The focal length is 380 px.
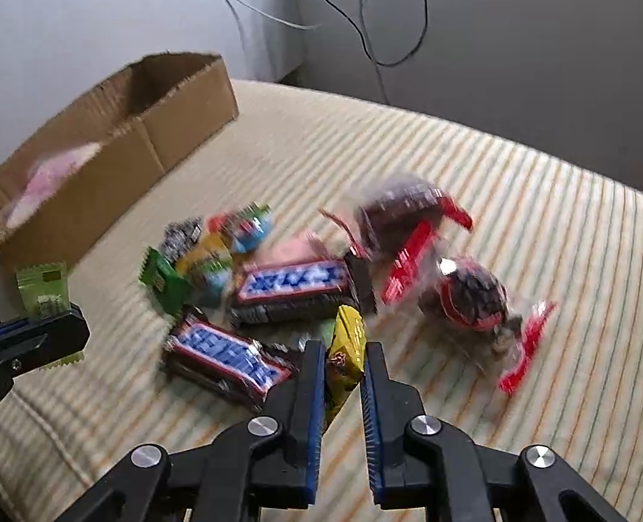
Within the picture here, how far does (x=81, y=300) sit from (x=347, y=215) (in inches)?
7.70

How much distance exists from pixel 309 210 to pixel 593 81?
0.50m

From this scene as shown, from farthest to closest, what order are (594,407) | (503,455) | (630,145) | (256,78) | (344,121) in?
(256,78), (630,145), (344,121), (594,407), (503,455)

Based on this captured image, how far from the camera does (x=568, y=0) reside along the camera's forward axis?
13.40 inches

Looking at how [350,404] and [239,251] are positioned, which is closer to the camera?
[350,404]

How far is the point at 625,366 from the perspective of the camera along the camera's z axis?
0.14m

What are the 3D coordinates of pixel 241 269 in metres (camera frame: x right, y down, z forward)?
(-0.047, 0.005, 0.219)

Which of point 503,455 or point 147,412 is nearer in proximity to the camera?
point 503,455

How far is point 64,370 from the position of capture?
0.19 metres

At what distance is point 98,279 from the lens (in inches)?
9.32

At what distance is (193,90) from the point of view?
278 millimetres

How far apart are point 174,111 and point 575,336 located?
32.0 centimetres

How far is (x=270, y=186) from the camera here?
26.6 centimetres

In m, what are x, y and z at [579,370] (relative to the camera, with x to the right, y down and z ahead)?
(0.128, 0.055, 0.150)

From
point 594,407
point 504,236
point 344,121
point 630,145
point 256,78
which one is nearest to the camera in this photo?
point 594,407

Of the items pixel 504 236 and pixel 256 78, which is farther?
pixel 256 78

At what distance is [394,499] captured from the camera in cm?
6.5

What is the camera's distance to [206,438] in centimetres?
16.2

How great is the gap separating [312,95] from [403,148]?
125 mm

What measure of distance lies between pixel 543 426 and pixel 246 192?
0.24 m

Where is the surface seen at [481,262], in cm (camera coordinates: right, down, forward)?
(9.1, 0.1, 19.9)

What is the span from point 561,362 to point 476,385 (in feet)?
0.15

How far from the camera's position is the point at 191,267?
0.693 feet
